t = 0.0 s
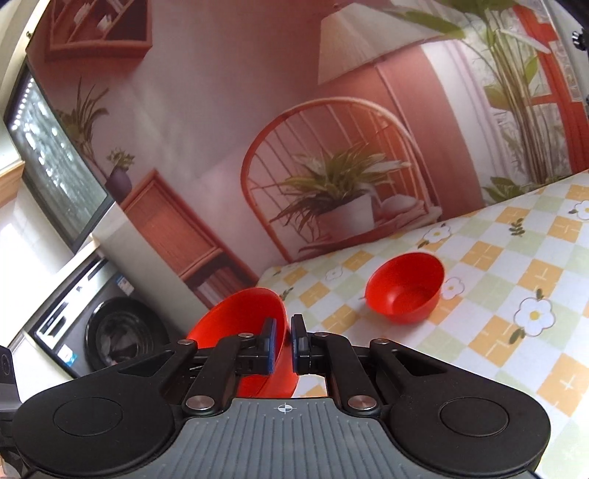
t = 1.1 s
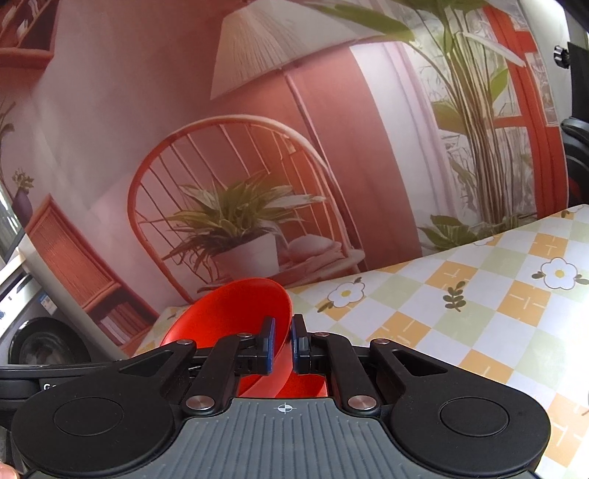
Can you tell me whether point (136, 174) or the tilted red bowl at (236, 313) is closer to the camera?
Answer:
The tilted red bowl at (236, 313).
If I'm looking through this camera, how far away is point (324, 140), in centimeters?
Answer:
41.1 centimeters.
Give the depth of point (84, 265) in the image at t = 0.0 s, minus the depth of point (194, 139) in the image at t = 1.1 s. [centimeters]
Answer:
78.0 centimeters.
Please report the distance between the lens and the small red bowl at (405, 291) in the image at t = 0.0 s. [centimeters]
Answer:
39.3 centimeters.
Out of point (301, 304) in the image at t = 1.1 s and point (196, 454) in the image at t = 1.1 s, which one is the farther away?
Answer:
Point (301, 304) in the image at t = 1.1 s.
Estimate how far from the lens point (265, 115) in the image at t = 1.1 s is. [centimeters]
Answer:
39.1 centimeters.
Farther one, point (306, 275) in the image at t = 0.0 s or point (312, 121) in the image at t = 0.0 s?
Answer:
Point (306, 275) in the image at t = 0.0 s.
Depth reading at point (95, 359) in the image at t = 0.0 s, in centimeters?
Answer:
102.3 centimeters.
